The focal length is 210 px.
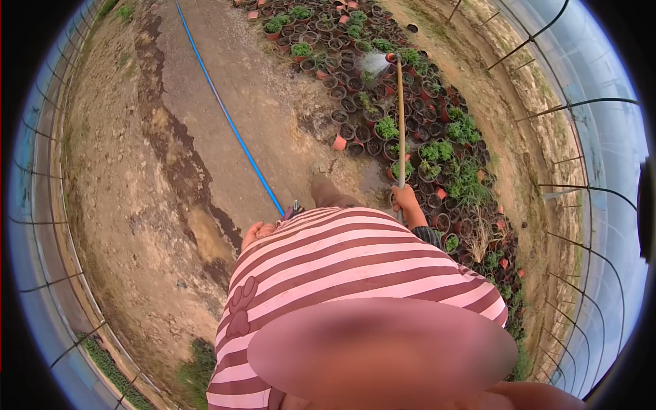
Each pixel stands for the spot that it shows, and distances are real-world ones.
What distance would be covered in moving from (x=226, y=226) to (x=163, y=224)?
2.144 feet

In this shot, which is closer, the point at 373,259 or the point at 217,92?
the point at 373,259

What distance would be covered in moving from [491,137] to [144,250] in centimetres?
367.1

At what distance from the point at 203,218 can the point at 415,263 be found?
1.561 meters

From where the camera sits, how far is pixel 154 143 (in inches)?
50.82

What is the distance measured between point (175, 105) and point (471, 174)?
8.511 feet

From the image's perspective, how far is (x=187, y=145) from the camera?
1.338 m

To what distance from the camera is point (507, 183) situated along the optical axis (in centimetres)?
168.7

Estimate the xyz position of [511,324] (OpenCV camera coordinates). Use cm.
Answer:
(235.7, 149.7, 168.6)

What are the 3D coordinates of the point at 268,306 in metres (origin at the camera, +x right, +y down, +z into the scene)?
(-0.065, 0.098, 0.193)

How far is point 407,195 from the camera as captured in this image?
0.574 meters

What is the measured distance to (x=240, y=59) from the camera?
4.261 feet

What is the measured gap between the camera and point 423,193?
145.7 cm

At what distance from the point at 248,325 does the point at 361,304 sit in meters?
0.118

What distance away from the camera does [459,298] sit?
17.5 cm

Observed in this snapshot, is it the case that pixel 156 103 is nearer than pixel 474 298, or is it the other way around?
pixel 474 298

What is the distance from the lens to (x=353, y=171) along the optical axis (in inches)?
58.52

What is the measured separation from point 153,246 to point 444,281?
2.145m

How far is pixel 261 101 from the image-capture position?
1.361m

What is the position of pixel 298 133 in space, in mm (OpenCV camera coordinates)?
(-234, -538, 1388)

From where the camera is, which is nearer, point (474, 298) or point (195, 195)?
point (474, 298)
